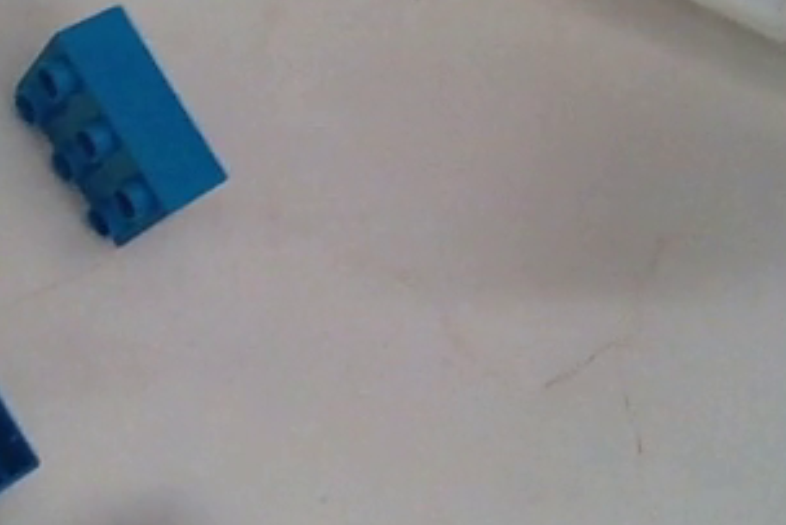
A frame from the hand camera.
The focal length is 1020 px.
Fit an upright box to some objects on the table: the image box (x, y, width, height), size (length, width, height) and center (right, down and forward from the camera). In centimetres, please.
1. blue toy brick: [16, 5, 209, 241], [4.6, 2.6, 3.1], [-6.8, -2.9, 23.8] cm

